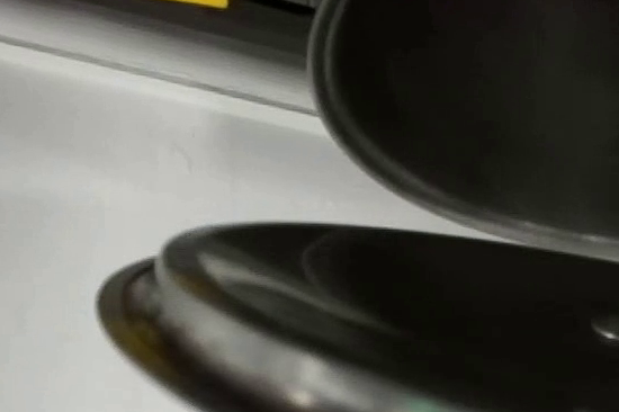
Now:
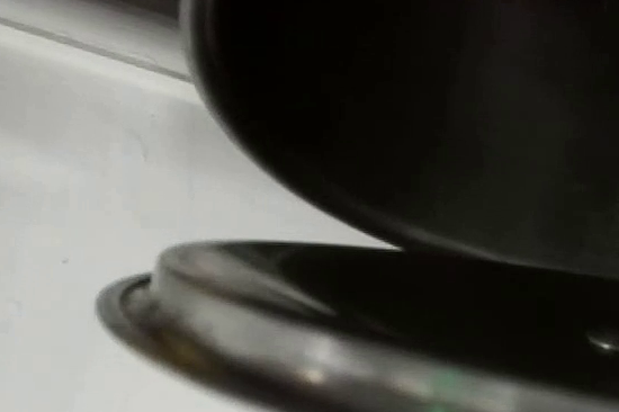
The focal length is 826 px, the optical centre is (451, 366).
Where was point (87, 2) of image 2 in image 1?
[130, 26]
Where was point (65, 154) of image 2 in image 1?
[117, 171]
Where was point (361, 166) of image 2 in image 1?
[433, 152]
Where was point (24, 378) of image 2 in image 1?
[96, 383]
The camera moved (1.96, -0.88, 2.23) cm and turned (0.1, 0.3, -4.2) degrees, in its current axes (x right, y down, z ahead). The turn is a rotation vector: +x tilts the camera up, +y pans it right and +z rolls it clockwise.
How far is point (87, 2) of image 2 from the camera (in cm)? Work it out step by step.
Match in image 1: (130, 26)
Lens distortion: small
With the camera's turn undone = (130, 26) rotated by (-0.1, -0.3, 4.2) degrees = (151, 4)
Shift in x = 151 - 87 = 64 px
Pixels from centre = 151 - 451 = -300 px
Depth = (focal length * move right - pixels from centre * move ahead) / shift = (826 * 1.96 - (-300) * 2.23) / 64 = (1618.96 - (-669)) / 64 = 2287.96 / 64 = 35.7 cm
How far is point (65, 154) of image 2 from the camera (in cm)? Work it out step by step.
Match in image 1: (117, 171)
Lens distortion: small
With the camera's turn undone = (117, 171) rotated by (-0.1, -0.3, 4.2) degrees = (127, 148)
Shift in x = 127 - 65 = 62 px
Pixels from centre = 127 - 451 = -324 px
Depth = (focal length * move right - pixels from centre * move ahead) / shift = (826 * 1.96 - (-324) * 2.23) / 62 = (1618.96 - (-722.52)) / 62 = 2341.48 / 62 = 37.8 cm
